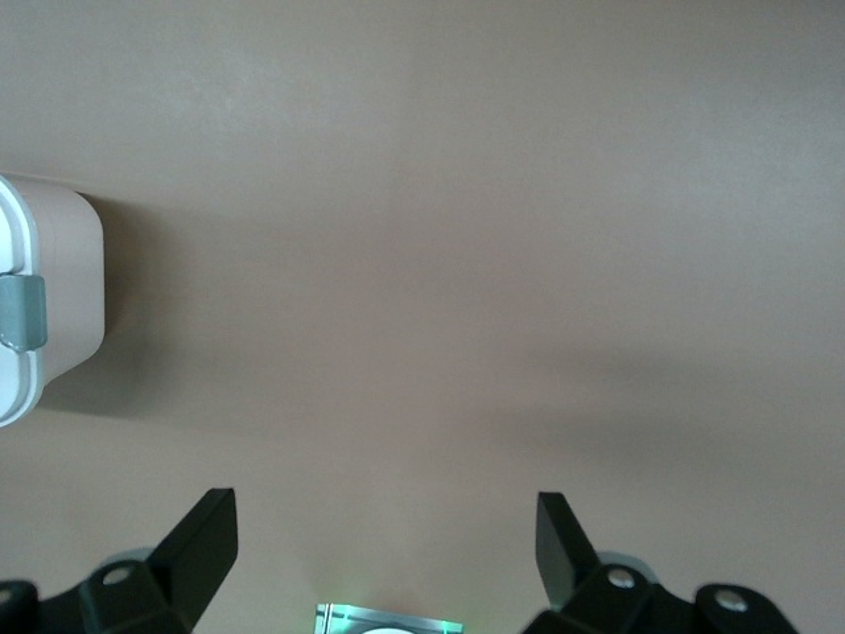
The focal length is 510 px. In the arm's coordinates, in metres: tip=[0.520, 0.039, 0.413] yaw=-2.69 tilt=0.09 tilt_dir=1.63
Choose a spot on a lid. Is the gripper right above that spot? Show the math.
Lid: pixel (21, 284)
Where the gripper would land: (425, 297)
Gap right in the picture ≈ -0.327 m
Gap up in the picture ≈ 0.039 m
Picture right, in the arm's axes = (cos(yaw), sin(yaw)) = (cos(-2.69), sin(-2.69)) = (-0.900, -0.436)
Picture up, in the arm's axes = (-sin(yaw), cos(yaw)) = (0.436, -0.900)
Move = gap right * picture right + gap up * picture up = -0.327 * (-0.900, -0.436) + 0.039 * (0.436, -0.900) = (0.311, 0.107) m
Target = tip + move = (0.520, 0.039) + (0.311, 0.107) = (0.831, 0.146) m
Distance to move = sqrt(0.311^2 + 0.107^2) = 0.329 m
Lined up (within 0.02 m)? 0.329 >= 0.02, so no
